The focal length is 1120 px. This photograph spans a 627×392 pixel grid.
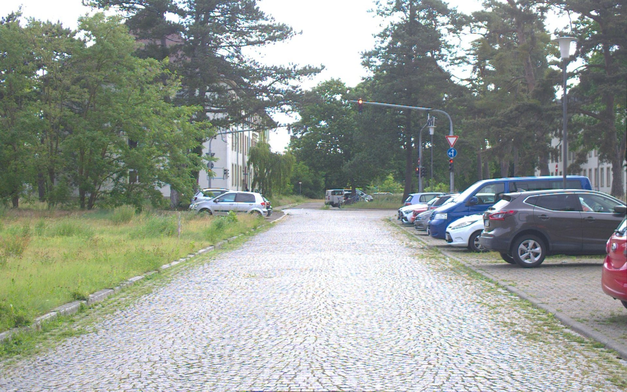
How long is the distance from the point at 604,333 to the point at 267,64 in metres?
68.1

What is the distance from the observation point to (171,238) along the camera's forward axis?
1158 inches

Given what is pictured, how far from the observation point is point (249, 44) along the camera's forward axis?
7307 centimetres

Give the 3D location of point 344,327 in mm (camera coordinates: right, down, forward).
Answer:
(363, 1496, 12423)

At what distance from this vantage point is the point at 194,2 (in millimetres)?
79335

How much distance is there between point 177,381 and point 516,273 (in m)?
13.7

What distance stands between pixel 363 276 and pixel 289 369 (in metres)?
10.8

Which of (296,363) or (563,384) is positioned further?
(296,363)

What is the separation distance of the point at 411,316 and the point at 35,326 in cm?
454

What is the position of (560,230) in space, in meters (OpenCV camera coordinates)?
(5.03, 0.76, 22.60)

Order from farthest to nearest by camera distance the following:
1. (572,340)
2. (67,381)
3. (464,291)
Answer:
(464,291), (572,340), (67,381)

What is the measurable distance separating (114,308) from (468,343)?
6255 mm

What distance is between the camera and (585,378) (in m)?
9.53

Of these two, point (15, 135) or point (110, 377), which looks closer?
point (110, 377)

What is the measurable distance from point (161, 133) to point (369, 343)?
41.2m

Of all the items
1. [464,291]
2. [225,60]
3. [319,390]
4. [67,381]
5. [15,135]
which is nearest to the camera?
[319,390]

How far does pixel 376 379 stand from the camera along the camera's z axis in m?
9.03

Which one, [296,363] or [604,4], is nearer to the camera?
[296,363]

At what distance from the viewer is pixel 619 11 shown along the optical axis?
194 ft

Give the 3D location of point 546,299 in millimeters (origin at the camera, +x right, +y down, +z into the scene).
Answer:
(3475, 1578, 16526)

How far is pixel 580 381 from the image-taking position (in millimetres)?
9290

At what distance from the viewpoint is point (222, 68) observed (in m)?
72.0

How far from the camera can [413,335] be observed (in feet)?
38.4
